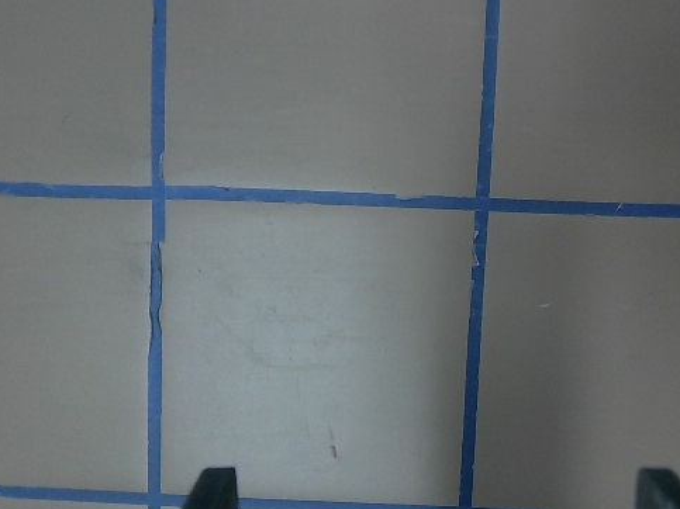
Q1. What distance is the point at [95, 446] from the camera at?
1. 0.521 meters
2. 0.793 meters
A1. 1. 0.521 meters

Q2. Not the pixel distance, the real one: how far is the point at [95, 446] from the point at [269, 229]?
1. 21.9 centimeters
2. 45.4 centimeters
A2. 1. 21.9 centimeters

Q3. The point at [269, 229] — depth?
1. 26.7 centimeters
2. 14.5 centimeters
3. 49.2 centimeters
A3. 3. 49.2 centimeters

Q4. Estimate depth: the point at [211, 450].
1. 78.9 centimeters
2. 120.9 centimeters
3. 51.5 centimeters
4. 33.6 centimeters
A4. 3. 51.5 centimeters

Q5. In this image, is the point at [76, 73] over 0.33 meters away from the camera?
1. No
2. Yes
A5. 2. Yes

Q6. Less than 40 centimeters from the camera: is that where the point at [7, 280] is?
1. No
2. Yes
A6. 1. No

